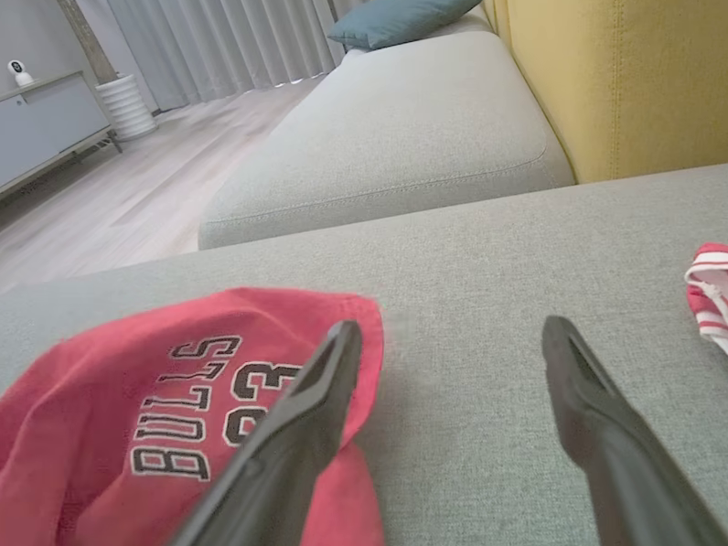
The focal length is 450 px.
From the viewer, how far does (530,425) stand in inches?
7.91

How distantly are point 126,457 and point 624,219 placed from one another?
337mm

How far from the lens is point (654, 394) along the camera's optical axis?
191 millimetres

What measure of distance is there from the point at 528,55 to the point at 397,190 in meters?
0.564

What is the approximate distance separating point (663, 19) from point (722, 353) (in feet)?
1.201

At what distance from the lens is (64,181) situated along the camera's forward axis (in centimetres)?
285.4

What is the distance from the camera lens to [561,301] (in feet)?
0.855

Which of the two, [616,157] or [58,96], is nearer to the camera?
[616,157]

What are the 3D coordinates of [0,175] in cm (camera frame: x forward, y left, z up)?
(239.4, 168.8, 45.4)

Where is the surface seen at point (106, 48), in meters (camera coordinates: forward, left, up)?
(3.651, 1.845, 1.623)

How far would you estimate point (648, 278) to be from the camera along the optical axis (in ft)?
0.835

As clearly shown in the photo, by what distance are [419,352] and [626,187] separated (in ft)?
0.862

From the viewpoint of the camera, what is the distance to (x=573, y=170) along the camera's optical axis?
0.605 meters

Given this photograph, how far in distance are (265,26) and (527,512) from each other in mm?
4029

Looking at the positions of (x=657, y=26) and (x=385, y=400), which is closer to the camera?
(x=385, y=400)

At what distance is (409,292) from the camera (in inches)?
12.41

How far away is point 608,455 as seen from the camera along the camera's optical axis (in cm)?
6.5

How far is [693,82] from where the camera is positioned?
415 mm

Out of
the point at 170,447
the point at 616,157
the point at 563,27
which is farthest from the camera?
the point at 563,27

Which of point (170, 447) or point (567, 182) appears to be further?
point (567, 182)

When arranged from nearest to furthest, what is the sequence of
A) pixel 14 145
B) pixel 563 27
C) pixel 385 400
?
pixel 385 400, pixel 563 27, pixel 14 145

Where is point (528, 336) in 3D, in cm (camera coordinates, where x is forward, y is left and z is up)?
(24.6, -9.3, -3.6)

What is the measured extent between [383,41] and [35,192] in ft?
7.639
